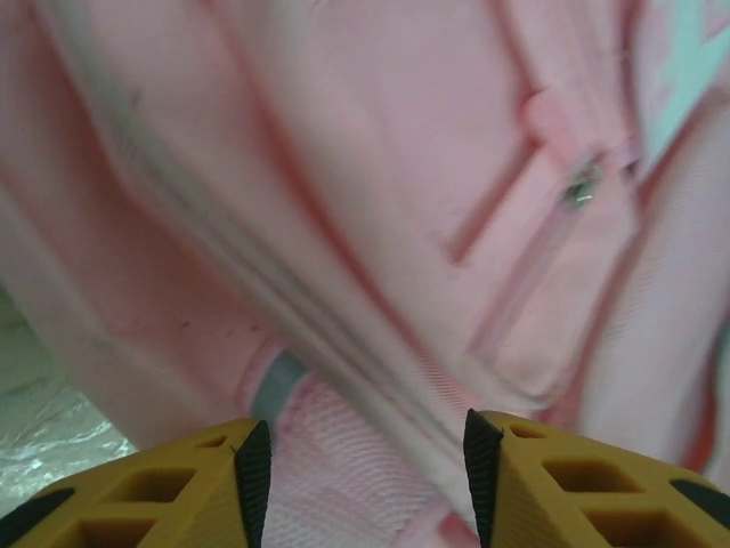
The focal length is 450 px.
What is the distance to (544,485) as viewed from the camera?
0.206ft

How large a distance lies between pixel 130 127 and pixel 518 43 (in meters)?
0.113

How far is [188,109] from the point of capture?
8.7 cm

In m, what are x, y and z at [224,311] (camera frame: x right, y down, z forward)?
(-0.032, 0.009, 0.105)

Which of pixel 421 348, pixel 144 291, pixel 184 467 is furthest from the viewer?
pixel 421 348

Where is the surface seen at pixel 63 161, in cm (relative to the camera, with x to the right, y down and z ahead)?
(-5.9, -2.2, 8.7)

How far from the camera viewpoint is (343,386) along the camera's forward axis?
0.371ft

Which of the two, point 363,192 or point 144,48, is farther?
point 363,192

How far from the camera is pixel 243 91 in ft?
0.309

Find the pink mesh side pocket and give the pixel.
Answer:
(342,457)

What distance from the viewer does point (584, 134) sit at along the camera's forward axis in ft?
0.509

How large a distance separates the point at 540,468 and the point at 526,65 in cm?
12.0

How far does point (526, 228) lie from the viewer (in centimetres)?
14.6

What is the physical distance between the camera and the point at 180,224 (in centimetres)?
9.2

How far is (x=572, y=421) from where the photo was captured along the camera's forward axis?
16.2 centimetres

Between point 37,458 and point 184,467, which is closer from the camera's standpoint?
point 184,467

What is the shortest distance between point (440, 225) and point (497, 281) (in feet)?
0.094

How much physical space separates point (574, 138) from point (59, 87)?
0.487 feet
